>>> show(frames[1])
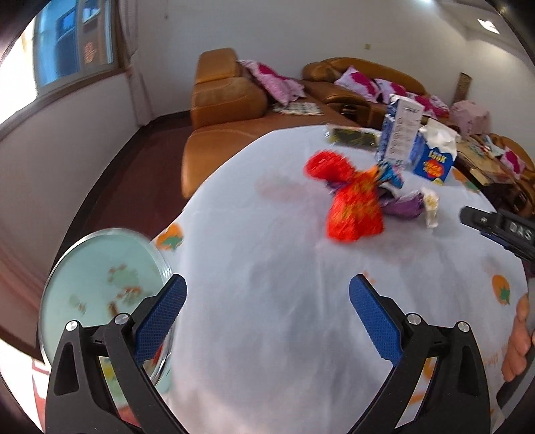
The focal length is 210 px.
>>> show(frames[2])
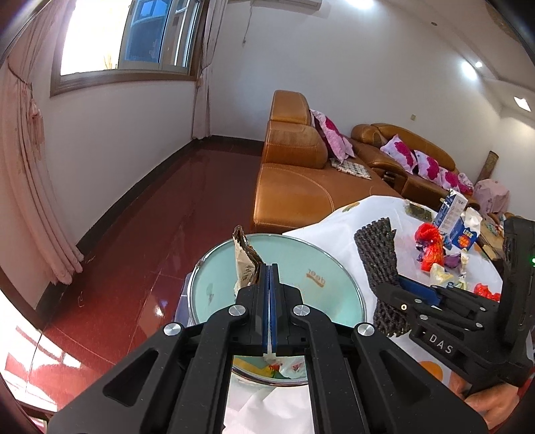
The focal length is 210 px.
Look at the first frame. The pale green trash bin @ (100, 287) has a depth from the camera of 23 centimetres.
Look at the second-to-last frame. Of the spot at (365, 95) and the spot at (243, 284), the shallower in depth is the spot at (243, 284).
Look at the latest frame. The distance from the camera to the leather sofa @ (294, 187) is 97 centimetres.
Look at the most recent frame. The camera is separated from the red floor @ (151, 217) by 122 centimetres.
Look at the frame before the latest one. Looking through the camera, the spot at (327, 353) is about 12 centimetres away.
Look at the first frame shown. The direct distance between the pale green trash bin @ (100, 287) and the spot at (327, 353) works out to 33 centimetres.
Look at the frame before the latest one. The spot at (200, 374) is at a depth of 11 centimetres.
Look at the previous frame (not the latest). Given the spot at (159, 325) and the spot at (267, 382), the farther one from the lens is the spot at (267, 382).
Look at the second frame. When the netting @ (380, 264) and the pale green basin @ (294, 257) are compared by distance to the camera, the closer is the netting.
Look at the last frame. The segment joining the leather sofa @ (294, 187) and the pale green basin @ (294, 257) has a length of 69 centimetres.
